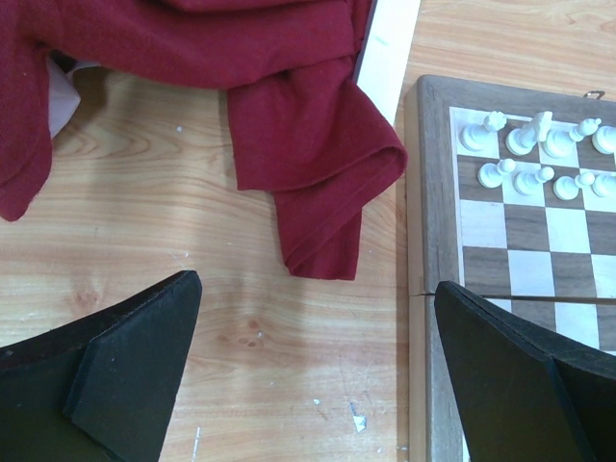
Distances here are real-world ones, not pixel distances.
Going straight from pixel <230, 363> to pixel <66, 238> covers twelve centimetres.
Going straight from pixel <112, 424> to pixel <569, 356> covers ten centimetres.
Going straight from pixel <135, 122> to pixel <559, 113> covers twenty-eight centimetres.
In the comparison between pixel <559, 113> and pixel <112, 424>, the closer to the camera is pixel <112, 424>.
